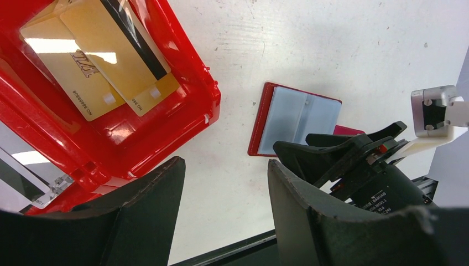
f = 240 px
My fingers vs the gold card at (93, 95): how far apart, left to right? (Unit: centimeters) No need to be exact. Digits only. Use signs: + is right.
-12
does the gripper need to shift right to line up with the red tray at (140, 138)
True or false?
False.
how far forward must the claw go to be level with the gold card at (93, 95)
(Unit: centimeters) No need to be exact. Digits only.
8
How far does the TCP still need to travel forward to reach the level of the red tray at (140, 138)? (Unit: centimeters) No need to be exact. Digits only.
8
